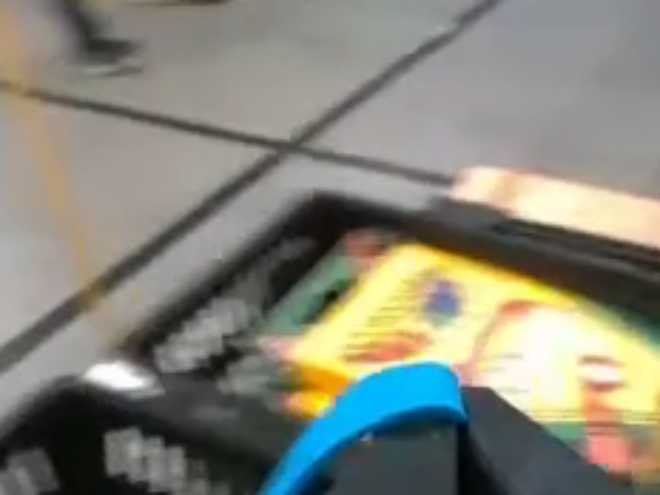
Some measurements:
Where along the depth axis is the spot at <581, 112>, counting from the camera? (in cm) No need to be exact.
approx. 296 cm
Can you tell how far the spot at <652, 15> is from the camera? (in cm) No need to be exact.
approx. 381 cm
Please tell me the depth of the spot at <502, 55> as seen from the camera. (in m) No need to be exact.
approx. 3.41 m
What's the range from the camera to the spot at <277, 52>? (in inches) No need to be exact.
approx. 138 in
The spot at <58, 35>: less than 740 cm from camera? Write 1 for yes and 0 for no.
1
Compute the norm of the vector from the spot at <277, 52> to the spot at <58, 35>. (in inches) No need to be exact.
approx. 36 in
